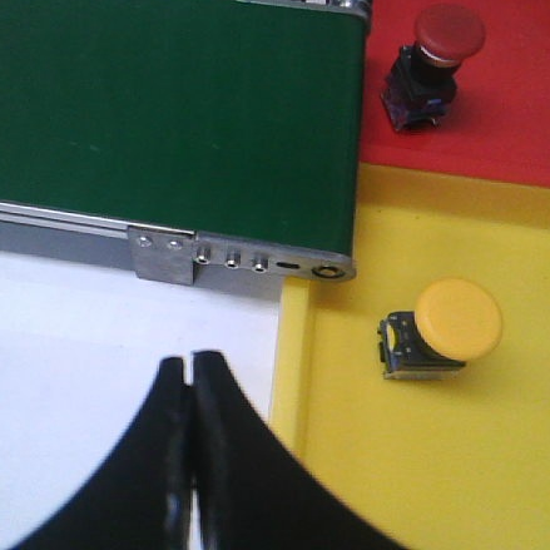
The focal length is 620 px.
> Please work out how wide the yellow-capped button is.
0.037 metres
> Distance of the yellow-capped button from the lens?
0.275 metres
